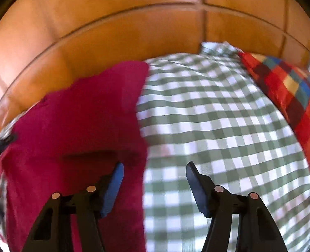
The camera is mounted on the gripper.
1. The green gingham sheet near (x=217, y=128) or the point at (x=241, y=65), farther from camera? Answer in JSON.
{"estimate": "point at (x=241, y=65)"}
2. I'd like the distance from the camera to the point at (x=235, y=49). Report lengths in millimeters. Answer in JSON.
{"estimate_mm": 226}
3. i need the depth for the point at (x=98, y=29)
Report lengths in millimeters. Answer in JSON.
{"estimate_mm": 235}
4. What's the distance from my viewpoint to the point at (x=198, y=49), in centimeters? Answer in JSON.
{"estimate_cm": 30.7}
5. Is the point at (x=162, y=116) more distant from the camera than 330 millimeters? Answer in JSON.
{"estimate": false}
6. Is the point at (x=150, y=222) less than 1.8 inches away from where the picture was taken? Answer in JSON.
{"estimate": false}
